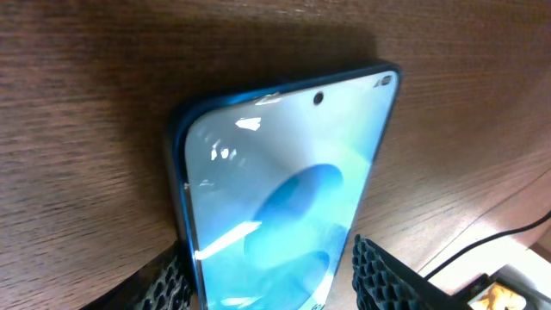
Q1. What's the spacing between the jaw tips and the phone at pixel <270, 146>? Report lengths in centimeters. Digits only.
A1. 4.2

